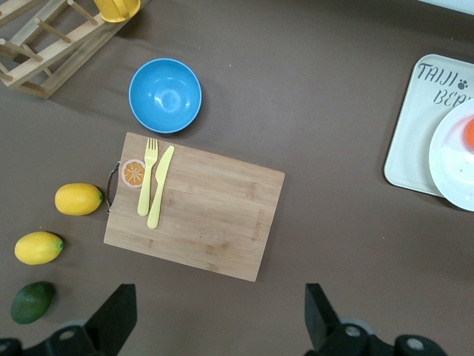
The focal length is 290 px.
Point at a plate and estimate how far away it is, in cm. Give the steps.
Location: (452, 167)
Opposite edges: (451, 110), (451, 202)
Apparent size = 202 − 110 = 92 px
Actual size ≈ 18.5 cm
Distance = focal length × actual size ÷ apparent size = 290 × 18.5 ÷ 92 = 58.3 cm
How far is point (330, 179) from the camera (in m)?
0.591
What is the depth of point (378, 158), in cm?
58.6
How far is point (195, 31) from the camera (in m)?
0.566
